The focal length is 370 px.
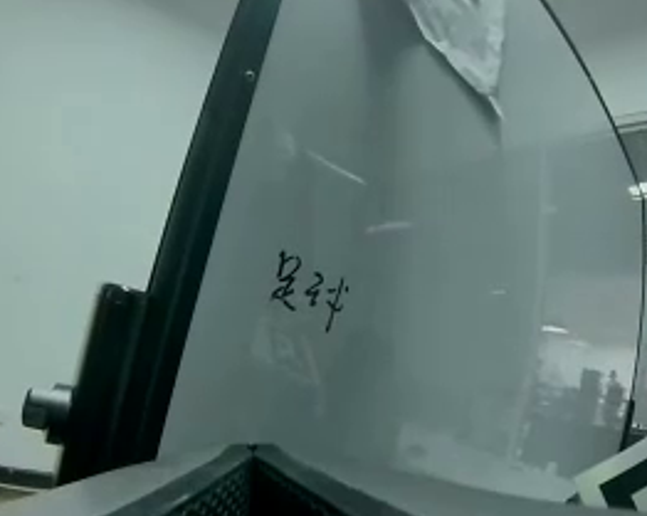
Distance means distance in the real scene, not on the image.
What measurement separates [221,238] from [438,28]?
0.843ft

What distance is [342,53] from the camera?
210mm

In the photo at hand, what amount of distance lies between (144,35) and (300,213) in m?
2.26

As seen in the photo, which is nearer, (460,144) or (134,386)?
(134,386)

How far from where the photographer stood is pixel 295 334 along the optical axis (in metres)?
0.18

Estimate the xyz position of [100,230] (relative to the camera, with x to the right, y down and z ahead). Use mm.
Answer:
(-1113, -143, 1648)

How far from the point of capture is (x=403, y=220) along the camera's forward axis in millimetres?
236

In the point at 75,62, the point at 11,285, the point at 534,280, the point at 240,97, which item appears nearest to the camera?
the point at 240,97

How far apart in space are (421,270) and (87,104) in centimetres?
201.6

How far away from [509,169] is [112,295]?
0.35 metres

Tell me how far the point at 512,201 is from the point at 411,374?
0.20m

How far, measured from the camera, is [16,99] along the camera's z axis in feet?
4.44

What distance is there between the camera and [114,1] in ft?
5.45

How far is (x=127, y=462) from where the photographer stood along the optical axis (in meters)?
0.12

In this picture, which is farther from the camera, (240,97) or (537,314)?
(537,314)

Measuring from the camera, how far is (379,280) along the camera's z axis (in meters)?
0.22

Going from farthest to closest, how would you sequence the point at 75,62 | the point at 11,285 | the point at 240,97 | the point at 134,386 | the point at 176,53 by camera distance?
the point at 176,53, the point at 75,62, the point at 11,285, the point at 240,97, the point at 134,386

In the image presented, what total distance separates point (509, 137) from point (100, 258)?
1.84m

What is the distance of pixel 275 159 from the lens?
0.18 meters

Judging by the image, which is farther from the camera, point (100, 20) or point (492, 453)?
point (100, 20)

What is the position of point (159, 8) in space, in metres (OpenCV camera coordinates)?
(-0.923, -1.512, 1.837)

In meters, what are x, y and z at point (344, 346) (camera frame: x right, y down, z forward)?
(0.012, 0.049, 0.202)

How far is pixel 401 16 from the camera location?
250 millimetres
